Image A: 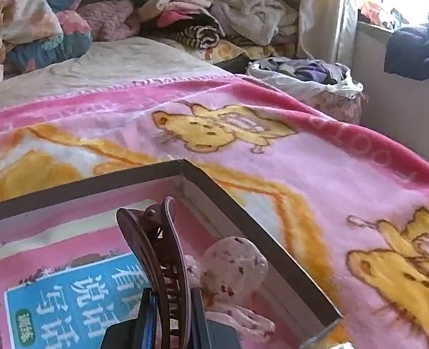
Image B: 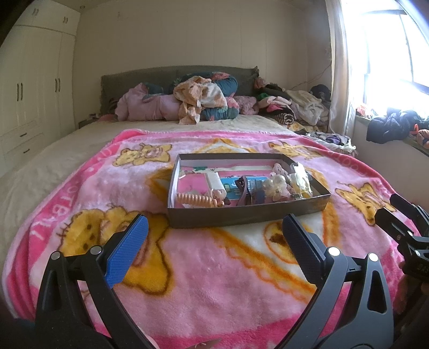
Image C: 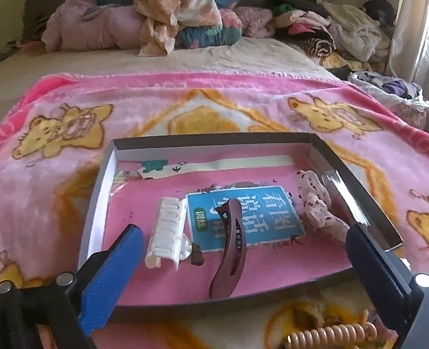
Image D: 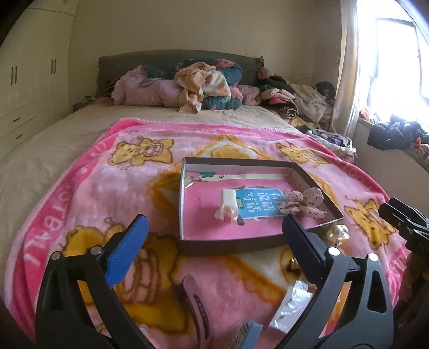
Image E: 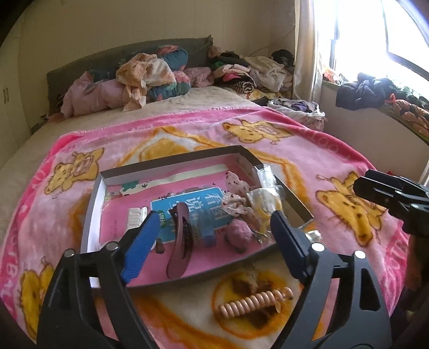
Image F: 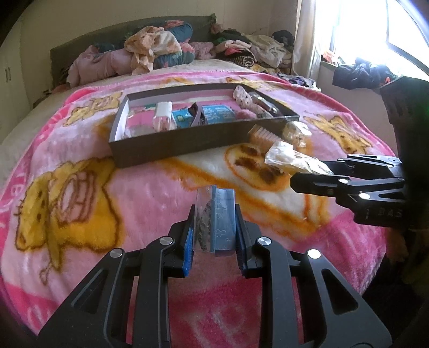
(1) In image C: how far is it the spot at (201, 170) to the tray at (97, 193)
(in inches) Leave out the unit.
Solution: 5.5
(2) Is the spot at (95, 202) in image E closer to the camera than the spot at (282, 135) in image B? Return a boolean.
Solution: true
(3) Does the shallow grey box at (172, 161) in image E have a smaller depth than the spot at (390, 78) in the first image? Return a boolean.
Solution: true
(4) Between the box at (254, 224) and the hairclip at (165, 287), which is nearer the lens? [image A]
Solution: hairclip
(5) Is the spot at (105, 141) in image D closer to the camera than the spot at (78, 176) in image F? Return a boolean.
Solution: false
